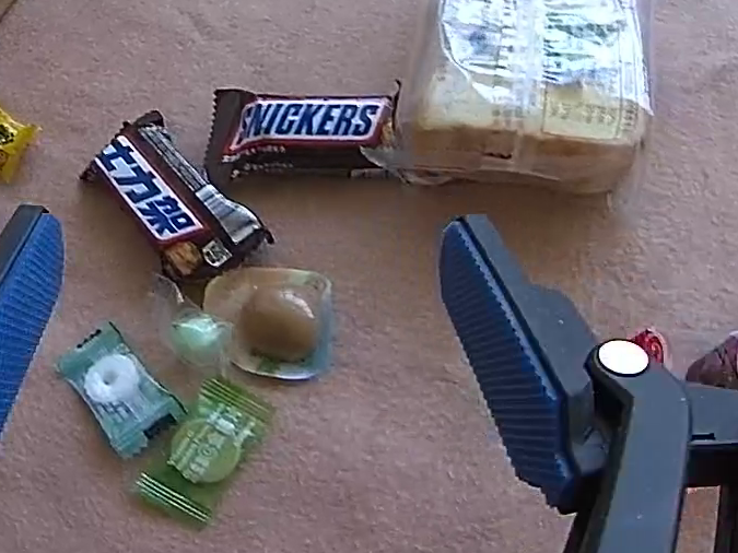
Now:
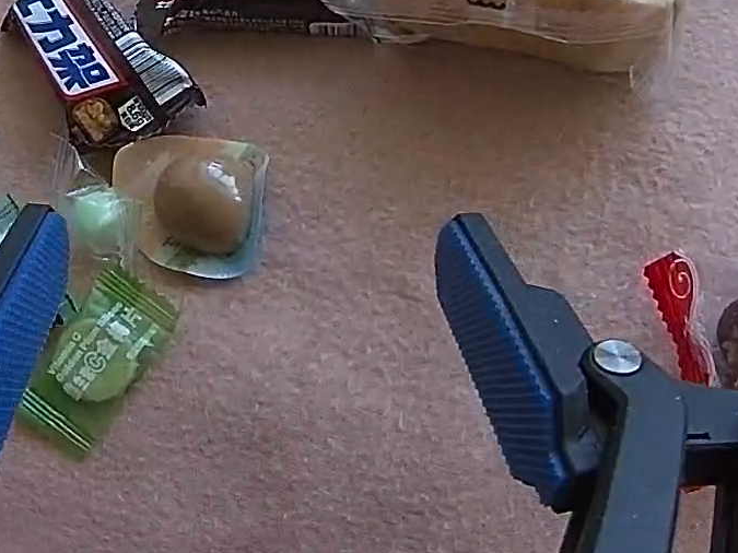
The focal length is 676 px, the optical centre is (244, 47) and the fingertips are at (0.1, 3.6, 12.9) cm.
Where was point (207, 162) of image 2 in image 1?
[281, 289]
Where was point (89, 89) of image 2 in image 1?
[177, 234]
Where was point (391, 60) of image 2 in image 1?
[419, 197]
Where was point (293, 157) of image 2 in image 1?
[347, 279]
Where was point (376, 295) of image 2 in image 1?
[423, 382]
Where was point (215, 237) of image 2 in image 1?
[294, 347]
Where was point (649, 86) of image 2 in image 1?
[624, 204]
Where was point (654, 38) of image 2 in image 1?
[626, 166]
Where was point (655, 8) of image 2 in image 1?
[626, 147]
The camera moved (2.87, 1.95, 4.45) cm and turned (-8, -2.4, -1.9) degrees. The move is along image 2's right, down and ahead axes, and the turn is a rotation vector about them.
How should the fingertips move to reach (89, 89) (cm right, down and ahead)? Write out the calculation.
Same point in image 1: (177, 234)
Lens distortion: small
With the camera's turn undone = (177, 234) rotated by (8, 2.4, 1.9) degrees = (203, 133)
Disparity in x = 203 - 89 = 114 px
Pixels from centre = 203 - 244 = -41 px
Depth = (focal length * move right - pixels from centre * move ahead) / disparity = (676 * 2.87 - (-41) * 4.45) / 114 = (1940.12 - (-182.45)) / 114 = 2122.57 / 114 = 18.6 cm
Right of the camera = (x - centre x) * depth / focal length = (89 - 244) * 18.6 / 676 = -4.3 cm
Down from the camera = (y - centre y) * depth / focal length = (89 - 47) * 18.6 / 676 = 1.2 cm
Offset = (right, down, depth) - fingertips = (-4.3, 1.2, 18.6) - (0.1, 3.6, 12.9) = (-4.4, -2.4, 5.7) cm
If I closed now, would that point be between the fingertips? no
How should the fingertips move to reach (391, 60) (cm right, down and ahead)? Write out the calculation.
Same point in image 1: (419, 197)
Lens distortion: too large to triangulate
Depth by eye ≈ 19.2 cm
Right of the camera = (x - centre x) * depth / focal length = (391 - 244) * 19.2 / 676 = 4.2 cm
Down from the camera = (y - centre y) * depth / focal length = (60 - 47) * 19.2 / 676 = 0.4 cm
Offset = (right, down, depth) - fingertips = (4.2, 0.4, 19.2) - (0.1, 3.6, 12.9) = (4.1, -3.2, 6.3) cm
If I closed now, would that point be between the fingertips? no
